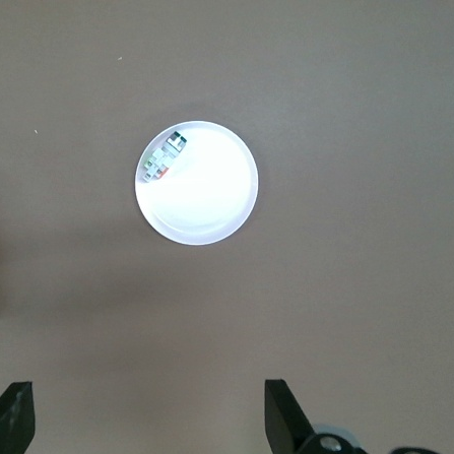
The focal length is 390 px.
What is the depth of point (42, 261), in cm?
63.6
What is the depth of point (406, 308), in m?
0.628
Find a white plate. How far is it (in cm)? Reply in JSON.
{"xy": [199, 199], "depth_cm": 60.5}
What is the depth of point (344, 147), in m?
0.586
